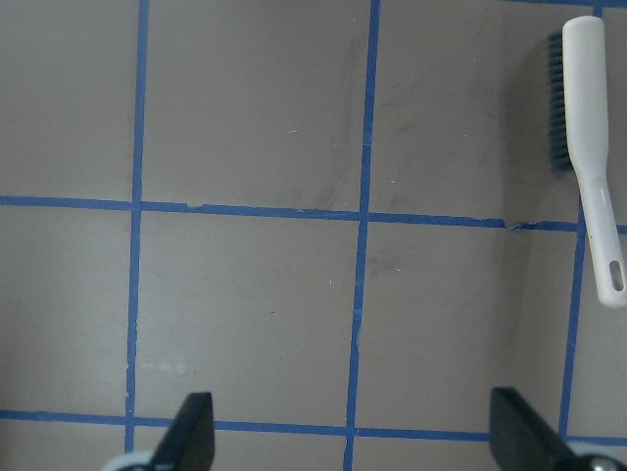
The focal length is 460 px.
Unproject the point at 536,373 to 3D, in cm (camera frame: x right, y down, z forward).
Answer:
(24.5, 15.0, 50.1)

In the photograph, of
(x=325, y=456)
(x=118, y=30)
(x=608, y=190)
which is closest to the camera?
(x=608, y=190)

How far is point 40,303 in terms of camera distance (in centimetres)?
49.4

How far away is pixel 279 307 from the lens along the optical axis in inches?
19.49

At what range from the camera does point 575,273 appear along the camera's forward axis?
49.4cm

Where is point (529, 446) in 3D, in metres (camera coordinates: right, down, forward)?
(0.056, 0.055, 0.118)

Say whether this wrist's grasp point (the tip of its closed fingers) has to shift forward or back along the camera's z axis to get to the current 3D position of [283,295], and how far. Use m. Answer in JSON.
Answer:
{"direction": "forward", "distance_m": 0.334}

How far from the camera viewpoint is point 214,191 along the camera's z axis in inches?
19.17

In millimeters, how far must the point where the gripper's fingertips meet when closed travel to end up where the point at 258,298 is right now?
342

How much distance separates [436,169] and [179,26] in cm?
30.9

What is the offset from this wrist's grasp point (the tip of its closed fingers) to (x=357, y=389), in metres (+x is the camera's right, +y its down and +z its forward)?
(0.034, 0.110, 0.341)

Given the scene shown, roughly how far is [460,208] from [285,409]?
0.291m

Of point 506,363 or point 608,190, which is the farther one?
point 506,363

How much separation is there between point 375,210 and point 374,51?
167 millimetres

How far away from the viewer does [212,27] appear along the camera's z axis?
47.5cm

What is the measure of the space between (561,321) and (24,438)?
0.608 meters

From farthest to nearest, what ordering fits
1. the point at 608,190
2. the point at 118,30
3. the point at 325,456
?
the point at 325,456, the point at 118,30, the point at 608,190

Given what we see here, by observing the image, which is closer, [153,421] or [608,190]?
[608,190]

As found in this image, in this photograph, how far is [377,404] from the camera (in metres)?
0.502

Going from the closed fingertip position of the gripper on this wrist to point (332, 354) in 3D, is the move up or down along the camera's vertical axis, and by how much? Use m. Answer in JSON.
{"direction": "down", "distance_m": 0.071}

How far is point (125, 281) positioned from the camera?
493 millimetres

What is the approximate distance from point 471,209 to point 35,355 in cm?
50.1

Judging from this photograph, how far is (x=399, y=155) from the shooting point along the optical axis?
48.5cm

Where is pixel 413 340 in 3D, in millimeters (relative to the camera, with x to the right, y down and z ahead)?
(108, 113, 498)

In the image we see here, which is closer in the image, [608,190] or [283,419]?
[608,190]

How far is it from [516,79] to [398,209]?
0.185 meters

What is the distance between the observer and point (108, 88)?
47.9 centimetres
